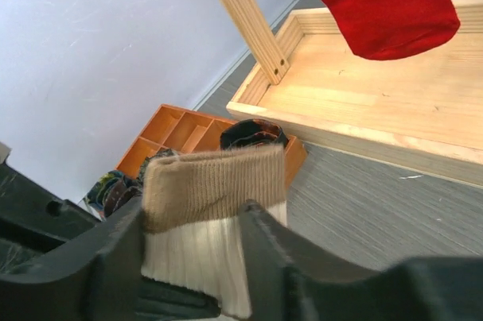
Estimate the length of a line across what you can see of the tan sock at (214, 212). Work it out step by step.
True span ≈ 6.1 cm
Edge pixels: (213, 295), (215, 152)
Apparent span = sqrt((215 - 213)^2 + (295 - 152)^2) = 143 px
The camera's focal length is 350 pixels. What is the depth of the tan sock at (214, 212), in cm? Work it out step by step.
Depth = focal length * true span / apparent span = 350 * 6.1 / 143 = 14.9 cm
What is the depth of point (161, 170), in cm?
13.5
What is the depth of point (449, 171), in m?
0.38
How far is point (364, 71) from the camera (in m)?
0.53
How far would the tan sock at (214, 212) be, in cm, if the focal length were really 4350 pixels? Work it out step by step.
Depth = focal length * true span / apparent span = 4350 * 6.1 / 143 = 185.6 cm
